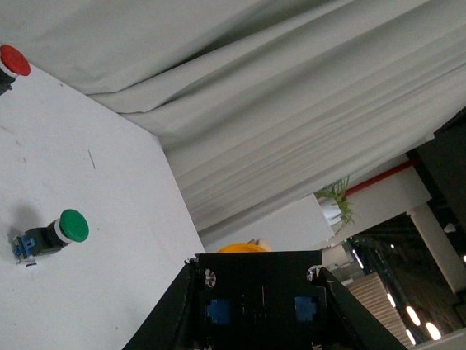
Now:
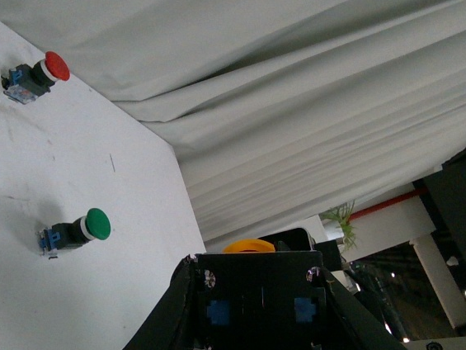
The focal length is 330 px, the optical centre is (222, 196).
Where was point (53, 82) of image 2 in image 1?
[12, 78]
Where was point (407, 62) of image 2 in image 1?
[391, 29]
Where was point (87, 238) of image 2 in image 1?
[64, 242]
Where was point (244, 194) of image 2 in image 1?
[236, 179]
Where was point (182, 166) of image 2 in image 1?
[169, 156]
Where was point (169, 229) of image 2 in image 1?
[159, 222]
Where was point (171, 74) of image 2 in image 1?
[144, 61]
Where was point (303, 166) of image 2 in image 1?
[294, 145]
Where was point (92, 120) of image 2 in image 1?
[66, 116]
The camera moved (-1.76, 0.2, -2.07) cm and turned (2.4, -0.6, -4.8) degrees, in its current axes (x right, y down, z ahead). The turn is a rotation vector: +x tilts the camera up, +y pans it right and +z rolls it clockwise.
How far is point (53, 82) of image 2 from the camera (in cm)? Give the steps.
In image 1: (12, 78)
Lens distortion: small
Corrected for the turn = (12, 78) rotated by (-2.4, 0.6, 4.8) degrees = (30, 78)
Parallax in x = 30 − 53 = -23 px
Pixels from centre = 30 − 222 = -192 px
Depth = (focal length × move right − pixels from centre × move ahead) ÷ parallax = (330 × (-1.76) − (-192) × (-2.07)) ÷ (-23) = (-580.8 − 397.44) ÷ (-23) = -978.24 ÷ (-23) = 42.5 cm
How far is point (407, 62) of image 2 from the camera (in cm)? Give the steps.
In image 1: (391, 29)
Lens distortion: small
Corrected for the turn = (391, 29) rotated by (-2.4, 0.6, 4.8) degrees = (405, 60)
Parallax in x = 405 − 407 = -2 px, too small to triangulate
Estimated depth ≈ 87.4 cm
